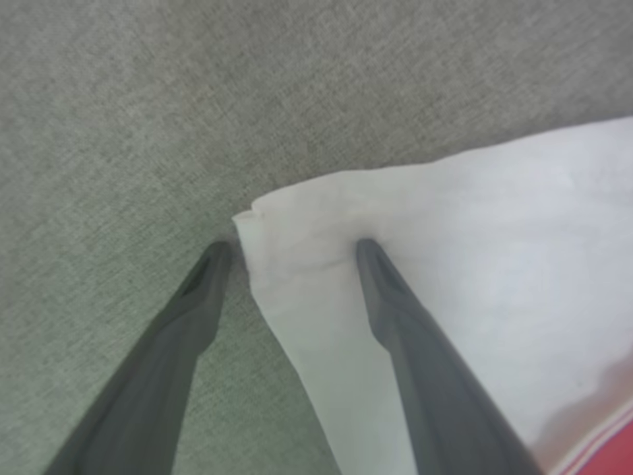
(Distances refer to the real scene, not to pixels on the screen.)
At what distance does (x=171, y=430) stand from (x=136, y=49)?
0.099m

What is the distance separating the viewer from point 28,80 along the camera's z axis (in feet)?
0.278

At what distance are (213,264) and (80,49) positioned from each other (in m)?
0.072

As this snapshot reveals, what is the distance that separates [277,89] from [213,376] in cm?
9.5

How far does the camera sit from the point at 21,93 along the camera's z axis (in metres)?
0.085

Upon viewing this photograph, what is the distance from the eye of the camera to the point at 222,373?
0.356ft

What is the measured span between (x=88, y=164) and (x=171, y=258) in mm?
37

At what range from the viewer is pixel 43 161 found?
0.296 ft

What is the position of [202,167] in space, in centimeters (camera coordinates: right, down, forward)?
(-3.5, -2.2, 9.8)

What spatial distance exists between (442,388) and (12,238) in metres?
0.125

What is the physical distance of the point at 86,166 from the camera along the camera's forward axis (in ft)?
0.304

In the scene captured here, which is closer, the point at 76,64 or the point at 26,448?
the point at 76,64

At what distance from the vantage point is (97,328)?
10.2 cm

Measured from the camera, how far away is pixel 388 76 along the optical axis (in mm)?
96

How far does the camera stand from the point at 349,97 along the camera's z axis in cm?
9.7

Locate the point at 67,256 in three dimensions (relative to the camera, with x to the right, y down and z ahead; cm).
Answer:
(-7.8, 0.6, 9.7)

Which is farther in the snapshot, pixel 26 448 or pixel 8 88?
pixel 26 448

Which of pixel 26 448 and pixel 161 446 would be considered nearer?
pixel 161 446

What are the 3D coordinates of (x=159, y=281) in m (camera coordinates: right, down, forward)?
(-0.051, 0.014, 0.103)

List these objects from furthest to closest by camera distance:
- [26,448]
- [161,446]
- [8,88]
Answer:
[26,448]
[8,88]
[161,446]

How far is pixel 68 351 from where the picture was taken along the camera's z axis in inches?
4.03

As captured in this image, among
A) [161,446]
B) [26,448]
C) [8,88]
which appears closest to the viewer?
[161,446]

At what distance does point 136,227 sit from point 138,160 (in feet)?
0.068
